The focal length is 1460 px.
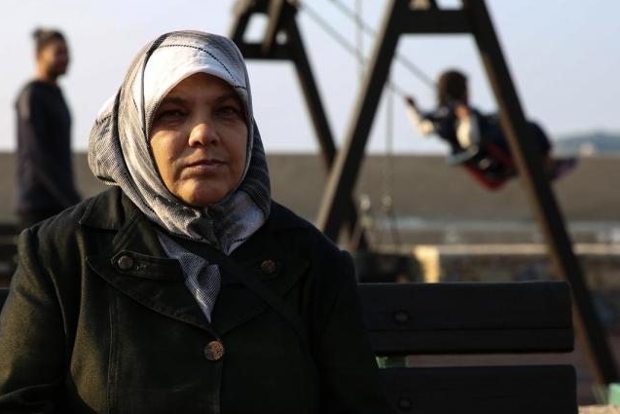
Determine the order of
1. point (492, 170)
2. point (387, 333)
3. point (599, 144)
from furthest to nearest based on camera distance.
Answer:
1. point (599, 144)
2. point (492, 170)
3. point (387, 333)

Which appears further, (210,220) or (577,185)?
(577,185)

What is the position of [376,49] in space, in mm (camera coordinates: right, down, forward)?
(310, -739, 6857)

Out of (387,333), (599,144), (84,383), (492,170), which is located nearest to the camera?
(84,383)

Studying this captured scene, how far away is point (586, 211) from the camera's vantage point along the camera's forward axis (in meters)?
18.5

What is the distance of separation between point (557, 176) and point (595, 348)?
97.4 inches

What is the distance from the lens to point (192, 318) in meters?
2.37

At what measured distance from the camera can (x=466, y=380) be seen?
2935mm

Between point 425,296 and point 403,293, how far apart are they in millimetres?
48

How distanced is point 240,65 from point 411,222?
14941 mm

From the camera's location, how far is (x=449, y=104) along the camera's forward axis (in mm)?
8548

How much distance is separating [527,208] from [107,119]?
53.5 ft

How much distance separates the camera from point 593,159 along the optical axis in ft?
61.2

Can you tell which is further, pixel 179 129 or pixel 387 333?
pixel 387 333

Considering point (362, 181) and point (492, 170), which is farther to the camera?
point (362, 181)

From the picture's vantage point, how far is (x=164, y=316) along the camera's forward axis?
2384 mm

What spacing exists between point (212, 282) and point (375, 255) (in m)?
5.81

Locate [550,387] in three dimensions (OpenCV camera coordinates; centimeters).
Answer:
(48, 36, 298)

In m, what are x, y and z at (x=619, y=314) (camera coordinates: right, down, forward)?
(2.23, 0.77, 10.74)

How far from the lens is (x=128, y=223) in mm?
2449

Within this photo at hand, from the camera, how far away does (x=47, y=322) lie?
2.36m

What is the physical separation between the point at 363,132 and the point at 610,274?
408cm

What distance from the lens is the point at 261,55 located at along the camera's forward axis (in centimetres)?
852
